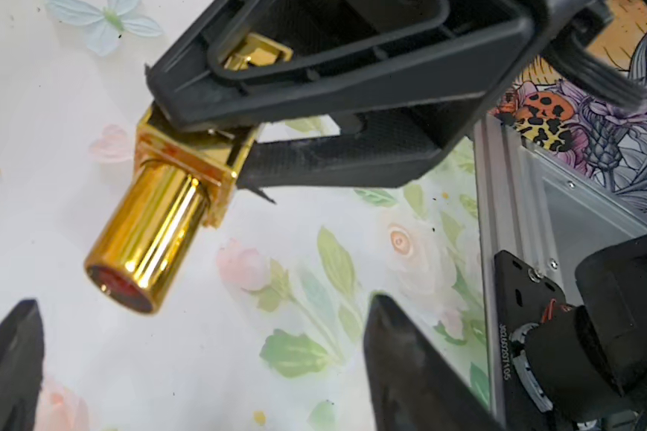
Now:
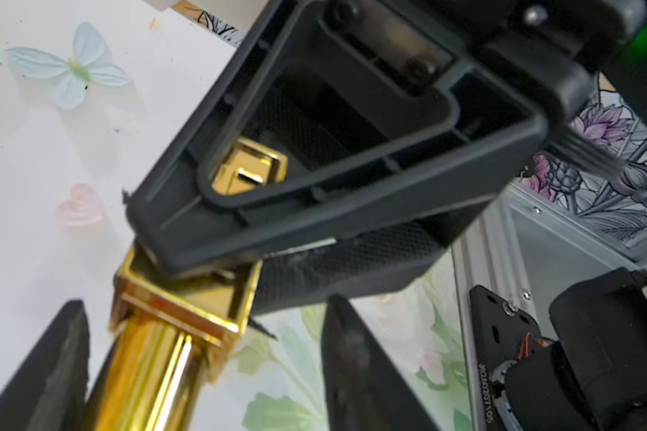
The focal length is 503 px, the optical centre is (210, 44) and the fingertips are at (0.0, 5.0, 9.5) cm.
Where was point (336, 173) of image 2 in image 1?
[330, 59]
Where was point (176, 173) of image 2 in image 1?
[190, 53]
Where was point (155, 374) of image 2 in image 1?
[166, 200]
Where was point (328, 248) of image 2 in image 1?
[330, 139]
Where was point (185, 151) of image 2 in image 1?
[199, 36]
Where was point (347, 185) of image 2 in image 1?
[339, 70]
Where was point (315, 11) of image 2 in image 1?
out of view
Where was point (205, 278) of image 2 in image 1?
[210, 136]
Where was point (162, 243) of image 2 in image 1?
[175, 103]
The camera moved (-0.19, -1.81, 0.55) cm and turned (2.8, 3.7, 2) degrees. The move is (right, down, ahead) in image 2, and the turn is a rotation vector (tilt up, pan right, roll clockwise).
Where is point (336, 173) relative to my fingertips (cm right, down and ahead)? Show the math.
Match in image 1: (330, 59)
Lens distortion: small
With the camera's turn undone = (330, 59) rotated by (-2.8, -3.7, -2) degrees = (297, 80)
Shift in y = 80 - 173 = -93 px
Pixels from centre = 80 - 44 = 36 px
Depth = (focal length × move down - pixels from centre × move ahead) / shift = (503 × (-1.81) - 36 × 0.55) / (-93) = (-910.43 - 19.8) / (-93) = -930.23 / (-93) = 10.0 cm
Right of the camera ≈ 2.5 cm
Down from the camera ≈ 2.4 cm
From the fingertips = (right, down, depth) - fingertips = (2.5, 2.4, 10.0) - (0.0, 5.0, 9.5) = (2.5, -2.6, 0.5) cm
Between the fingers? no
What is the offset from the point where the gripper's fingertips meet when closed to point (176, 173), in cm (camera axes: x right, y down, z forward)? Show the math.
Match in image 1: (190, 53)
Lens distortion: small
With the camera's turn undone = (190, 53) rotated by (-2.8, -3.7, -2) degrees = (158, 79)
Shift in y = 79 - 173 = -94 px
Pixels from centre = 79 - 44 = 35 px
Depth = (focal length × move down - pixels from centre × move ahead) / shift = (503 × (-1.81) - 35 × 0.55) / (-94) = (-910.43 - 19.25) / (-94) = -929.68 / (-94) = 9.9 cm
Right of the camera = (x - centre x) × depth / focal length = (176 - 210) × 9.9 / 503 = -0.7 cm
Down from the camera = (y - centre y) × depth / focal length = (173 - 44) × 9.9 / 503 = 2.5 cm
From the fingertips = (right, down, depth) - fingertips = (-0.7, 2.5, 9.9) - (0.0, 5.0, 9.5) = (-0.7, -2.5, 0.4) cm
Between the fingers? no
